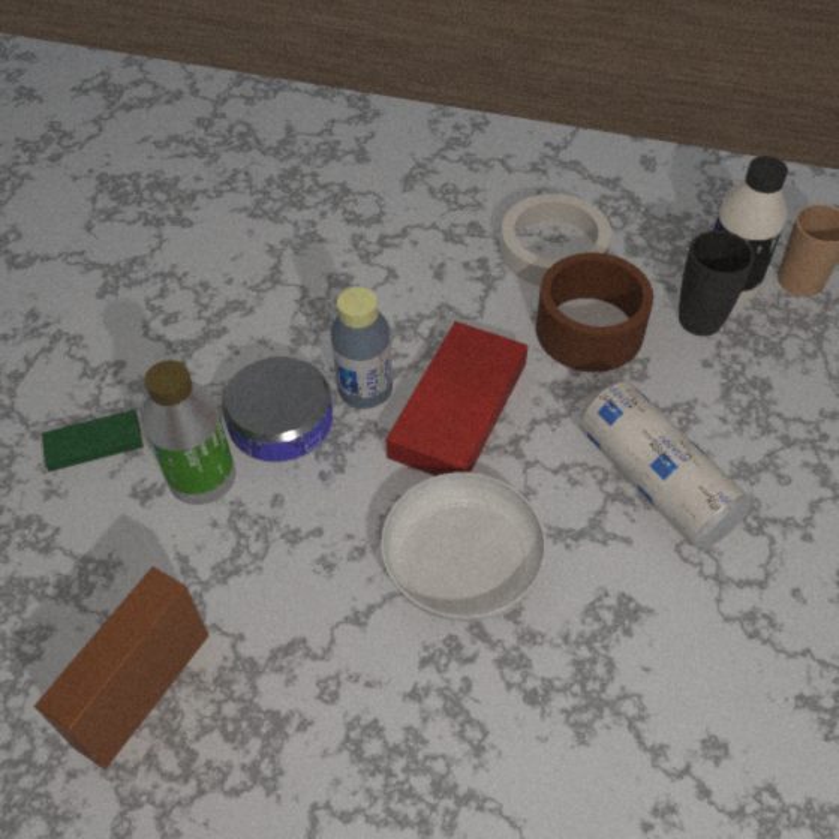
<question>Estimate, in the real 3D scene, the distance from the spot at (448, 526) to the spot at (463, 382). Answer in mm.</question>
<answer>122 mm</answer>
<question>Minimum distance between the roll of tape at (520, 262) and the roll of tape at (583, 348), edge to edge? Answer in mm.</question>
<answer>7 mm</answer>
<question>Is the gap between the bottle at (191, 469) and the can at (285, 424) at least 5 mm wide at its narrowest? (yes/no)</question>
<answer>Yes</answer>
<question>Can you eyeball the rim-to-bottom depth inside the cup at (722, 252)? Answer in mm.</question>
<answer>75 mm</answer>
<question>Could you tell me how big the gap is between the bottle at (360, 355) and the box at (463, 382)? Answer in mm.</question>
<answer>25 mm</answer>
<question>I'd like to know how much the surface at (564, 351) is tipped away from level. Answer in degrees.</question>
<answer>90 degrees</answer>
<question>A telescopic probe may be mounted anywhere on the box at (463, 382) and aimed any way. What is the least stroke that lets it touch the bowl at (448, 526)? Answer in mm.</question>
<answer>6 mm</answer>
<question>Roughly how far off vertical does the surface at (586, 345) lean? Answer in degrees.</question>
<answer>0 degrees</answer>
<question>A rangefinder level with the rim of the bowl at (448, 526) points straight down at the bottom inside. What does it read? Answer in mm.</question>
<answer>23 mm</answer>
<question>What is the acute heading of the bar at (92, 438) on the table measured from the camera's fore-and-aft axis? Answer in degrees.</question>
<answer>73 degrees</answer>
